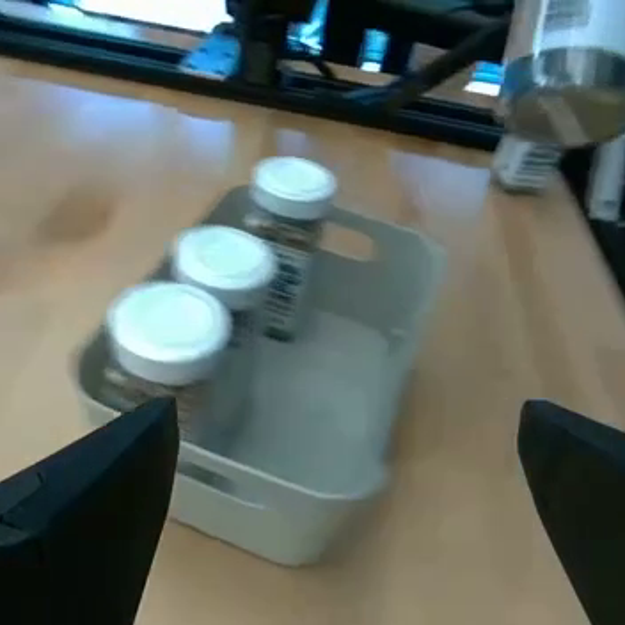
The pale grey plastic bin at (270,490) is positioned to the gripper's left.
